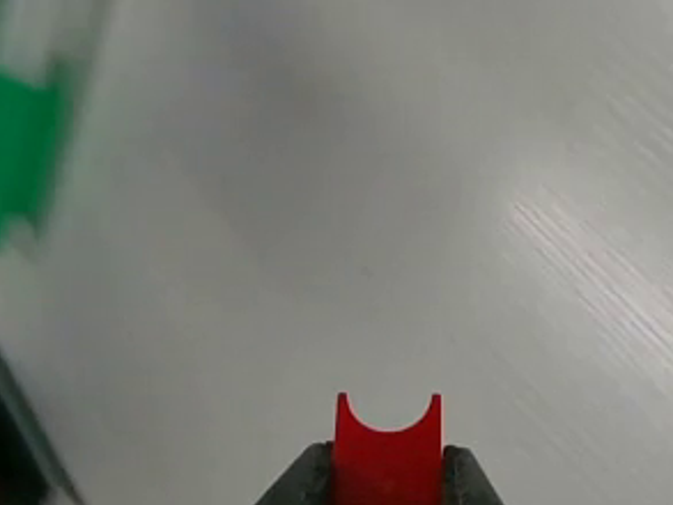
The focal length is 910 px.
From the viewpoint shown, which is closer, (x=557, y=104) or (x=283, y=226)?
(x=557, y=104)

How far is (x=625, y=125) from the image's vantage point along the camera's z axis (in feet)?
1.001

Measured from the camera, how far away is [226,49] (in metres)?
0.474

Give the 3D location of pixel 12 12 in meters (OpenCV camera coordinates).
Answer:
(-0.183, -0.135, 0.548)

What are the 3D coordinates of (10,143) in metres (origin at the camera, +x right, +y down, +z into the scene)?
(-0.198, -0.065, 0.582)

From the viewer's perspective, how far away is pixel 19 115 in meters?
0.576

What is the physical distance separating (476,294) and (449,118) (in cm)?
7.1

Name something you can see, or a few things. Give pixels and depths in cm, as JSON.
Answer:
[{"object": "red lego", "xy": [384, 474], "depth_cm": 12.9}]

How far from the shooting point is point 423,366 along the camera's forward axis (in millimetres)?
373

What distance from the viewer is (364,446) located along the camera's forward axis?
0.132 metres

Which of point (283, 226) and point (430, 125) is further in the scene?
point (283, 226)

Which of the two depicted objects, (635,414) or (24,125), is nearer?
(635,414)

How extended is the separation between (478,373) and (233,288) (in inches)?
6.45

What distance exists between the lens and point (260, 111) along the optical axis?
453 millimetres

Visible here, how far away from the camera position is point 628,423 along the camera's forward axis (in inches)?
11.88

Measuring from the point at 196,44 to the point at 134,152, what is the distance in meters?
0.082

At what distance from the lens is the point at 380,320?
39.2cm

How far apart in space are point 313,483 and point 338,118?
304 millimetres
